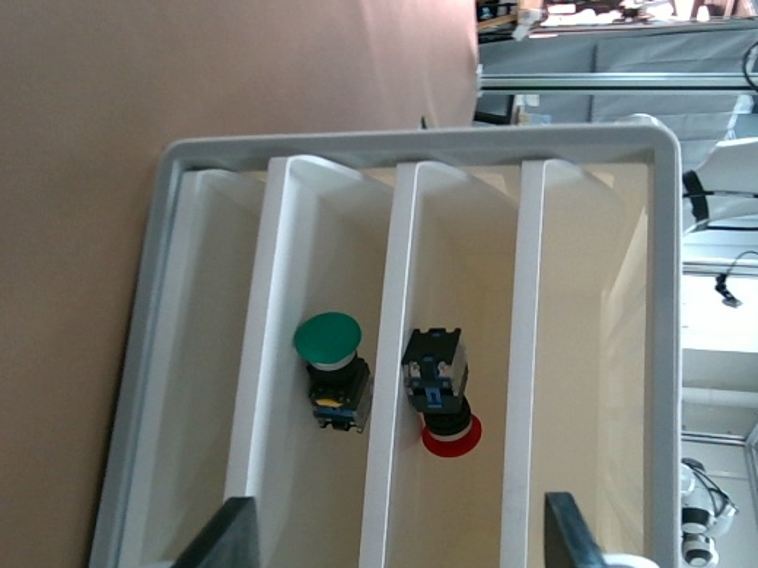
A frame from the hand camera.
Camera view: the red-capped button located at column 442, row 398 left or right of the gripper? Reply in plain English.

From the hand's current position, the red-capped button located at column 442, row 398 is to the right.

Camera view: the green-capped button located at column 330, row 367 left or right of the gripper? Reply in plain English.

From the hand's current position, the green-capped button located at column 330, row 367 is to the left.

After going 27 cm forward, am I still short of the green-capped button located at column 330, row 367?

Nope.

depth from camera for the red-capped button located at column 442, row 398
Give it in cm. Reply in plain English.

The picture puts the red-capped button located at column 442, row 398 at a depth of 31.9 cm.

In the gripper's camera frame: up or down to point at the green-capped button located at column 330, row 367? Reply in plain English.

For the jaws to point directly at the green-capped button located at column 330, row 367, the camera frame direction is up.

